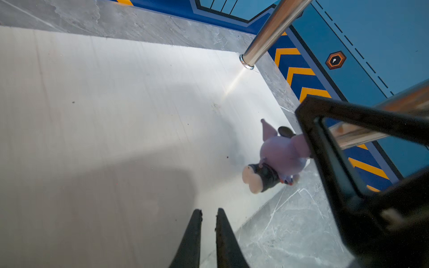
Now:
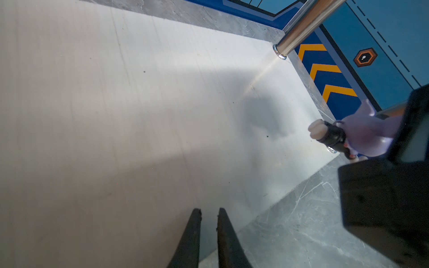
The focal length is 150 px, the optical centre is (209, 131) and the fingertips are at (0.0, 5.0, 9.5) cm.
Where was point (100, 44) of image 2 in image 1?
[14, 74]
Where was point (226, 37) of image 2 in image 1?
[185, 51]
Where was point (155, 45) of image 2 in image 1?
[92, 68]
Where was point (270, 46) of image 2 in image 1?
[236, 56]
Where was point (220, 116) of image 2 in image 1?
[171, 141]
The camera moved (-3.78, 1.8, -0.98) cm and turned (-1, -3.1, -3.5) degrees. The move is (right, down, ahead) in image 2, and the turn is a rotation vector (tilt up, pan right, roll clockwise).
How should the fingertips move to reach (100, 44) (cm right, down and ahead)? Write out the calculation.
In image 1: (14, 74)
Lens distortion: small
Without the rotation = (14, 74) rotated by (1, 3.1, 3.5) degrees = (37, 64)
Parallax in x = 37 - 100 = -63 px
Pixels from centre = 37 - 209 = -172 px
Depth = (focal length · move right - pixels from centre · move ahead) / parallax = (150 · (-3.78) - (-172) · (-0.98)) / (-63) = (-567 - 168.56) / (-63) = -735.56 / (-63) = 11.7 cm
Right of the camera ≈ -8.5 cm
Down from the camera ≈ -6.4 cm
Offset = (right, down, depth) - fingertips = (-8.5, -6.4, 11.7) - (0.0, 5.0, 9.5) = (-8.5, -11.4, 2.2) cm
Would closing now pinch that exact spot? no
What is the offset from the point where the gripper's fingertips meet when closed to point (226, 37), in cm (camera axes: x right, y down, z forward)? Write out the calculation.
In image 1: (185, 51)
Lens distortion: small
Without the rotation = (185, 51) rotated by (1, 3.1, 3.5) degrees = (198, 47)
Parallax in x = 198 - 226 = -28 px
Pixels from centre = 198 - 209 = -11 px
Depth = (focal length · move right - pixels from centre · move ahead) / parallax = (150 · (-3.78) - (-11) · (-0.98)) / (-28) = (-567 - 10.78) / (-28) = -577.78 / (-28) = 20.6 cm
Right of the camera ≈ 2.4 cm
Down from the camera ≈ -12.1 cm
Offset = (right, down, depth) - fingertips = (2.4, -12.1, 20.6) - (0.0, 5.0, 9.5) = (2.4, -17.1, 11.1) cm
Would closing now pinch that exact spot? no
